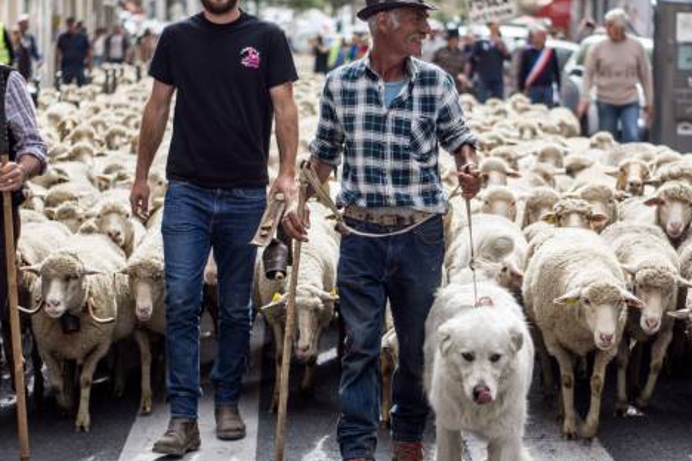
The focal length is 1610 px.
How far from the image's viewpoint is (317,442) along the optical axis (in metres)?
7.22

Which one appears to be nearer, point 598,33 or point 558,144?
point 558,144

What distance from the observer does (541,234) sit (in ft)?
30.0

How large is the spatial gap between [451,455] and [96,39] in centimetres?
4151

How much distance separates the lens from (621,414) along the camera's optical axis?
7899 millimetres

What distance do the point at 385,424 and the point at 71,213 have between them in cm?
344

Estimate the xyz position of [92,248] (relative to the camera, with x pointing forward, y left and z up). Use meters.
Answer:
(8.71, 1.37, -0.10)

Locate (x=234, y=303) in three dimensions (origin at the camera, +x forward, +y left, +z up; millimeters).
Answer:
(7097, 491, -322)

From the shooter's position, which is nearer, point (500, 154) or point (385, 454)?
point (385, 454)

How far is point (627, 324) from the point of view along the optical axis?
819 cm

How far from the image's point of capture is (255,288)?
8718mm

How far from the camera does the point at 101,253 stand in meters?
8.67

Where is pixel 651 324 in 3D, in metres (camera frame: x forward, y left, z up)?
(7.83, -1.49, -0.46)

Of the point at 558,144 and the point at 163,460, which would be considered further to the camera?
the point at 558,144

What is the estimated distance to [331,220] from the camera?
993 cm

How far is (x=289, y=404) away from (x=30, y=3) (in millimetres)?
34681

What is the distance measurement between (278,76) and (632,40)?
10030mm

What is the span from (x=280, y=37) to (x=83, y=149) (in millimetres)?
7372

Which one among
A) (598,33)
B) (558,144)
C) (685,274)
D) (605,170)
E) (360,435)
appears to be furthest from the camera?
(598,33)

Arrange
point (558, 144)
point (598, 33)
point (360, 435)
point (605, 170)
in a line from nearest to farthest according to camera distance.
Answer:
point (360, 435) → point (605, 170) → point (558, 144) → point (598, 33)

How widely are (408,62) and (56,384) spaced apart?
2.73 meters

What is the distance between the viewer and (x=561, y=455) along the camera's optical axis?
23.1ft

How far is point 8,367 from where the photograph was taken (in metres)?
8.62
